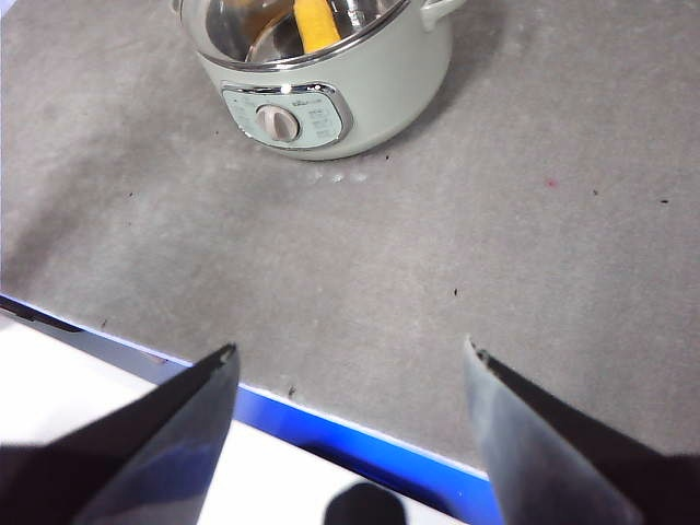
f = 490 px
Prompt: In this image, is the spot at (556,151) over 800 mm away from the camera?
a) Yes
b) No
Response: b)

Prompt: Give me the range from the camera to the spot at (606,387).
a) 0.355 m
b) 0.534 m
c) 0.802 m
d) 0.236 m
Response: a)

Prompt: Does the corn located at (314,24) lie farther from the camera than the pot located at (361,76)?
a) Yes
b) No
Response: a)

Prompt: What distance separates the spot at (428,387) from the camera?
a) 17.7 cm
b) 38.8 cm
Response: b)

